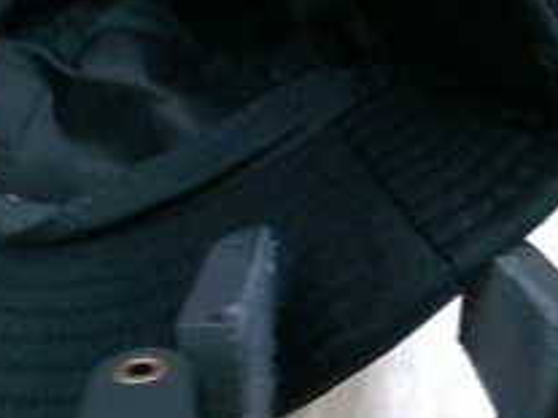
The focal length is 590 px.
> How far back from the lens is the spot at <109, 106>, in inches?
Its depth is about 7.6 in.
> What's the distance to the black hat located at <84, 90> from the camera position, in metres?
Around 0.197 m.
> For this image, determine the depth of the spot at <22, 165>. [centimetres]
19.1 cm.
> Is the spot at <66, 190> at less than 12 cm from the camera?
no
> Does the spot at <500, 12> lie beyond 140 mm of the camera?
no
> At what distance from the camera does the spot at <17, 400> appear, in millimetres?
Maybe 137 mm.
